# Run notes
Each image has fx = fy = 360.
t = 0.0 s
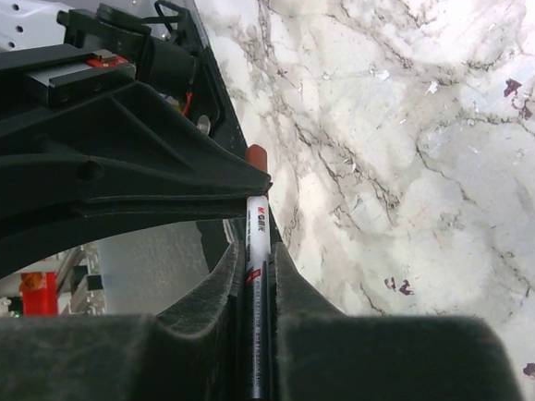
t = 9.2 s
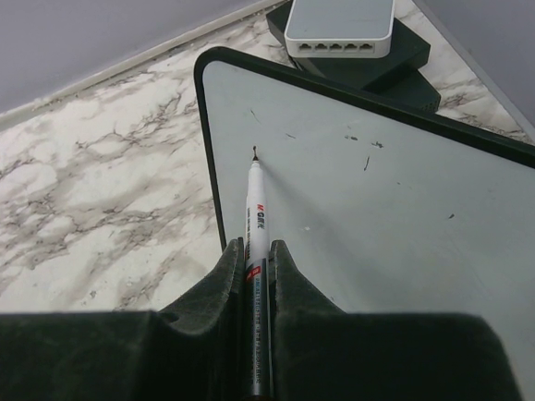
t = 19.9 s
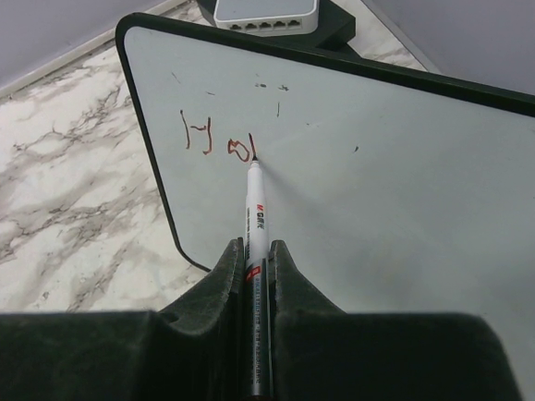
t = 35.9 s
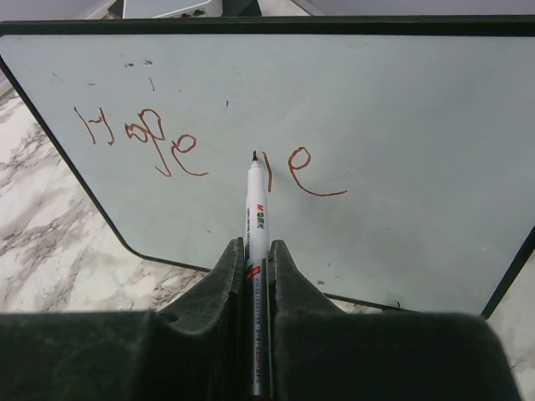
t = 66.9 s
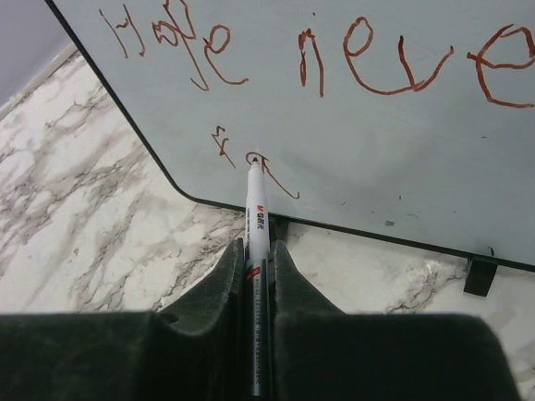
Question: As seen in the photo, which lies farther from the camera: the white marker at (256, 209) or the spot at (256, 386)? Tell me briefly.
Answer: Farther: the white marker at (256, 209)

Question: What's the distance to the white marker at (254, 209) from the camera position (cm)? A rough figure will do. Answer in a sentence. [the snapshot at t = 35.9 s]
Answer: It's about 16 centimeters away.

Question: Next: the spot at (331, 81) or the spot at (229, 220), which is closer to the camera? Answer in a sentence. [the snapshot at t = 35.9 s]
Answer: The spot at (331, 81) sits closer.

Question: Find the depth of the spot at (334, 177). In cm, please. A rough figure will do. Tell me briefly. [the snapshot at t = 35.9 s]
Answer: Depth: 19 centimeters.

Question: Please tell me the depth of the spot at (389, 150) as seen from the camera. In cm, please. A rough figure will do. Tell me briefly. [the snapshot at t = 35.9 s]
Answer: 17 centimeters.

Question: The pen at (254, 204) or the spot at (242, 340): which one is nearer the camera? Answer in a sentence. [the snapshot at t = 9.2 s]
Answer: That would be the spot at (242, 340).

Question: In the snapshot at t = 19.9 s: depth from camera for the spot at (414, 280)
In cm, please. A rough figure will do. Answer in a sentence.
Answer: It's roughly 20 centimeters from the lens.

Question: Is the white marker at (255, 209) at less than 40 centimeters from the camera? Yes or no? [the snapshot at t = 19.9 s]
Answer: Yes.

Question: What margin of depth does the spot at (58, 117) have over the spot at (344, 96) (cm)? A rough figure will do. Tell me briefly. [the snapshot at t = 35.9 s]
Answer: 7 centimeters more distance.

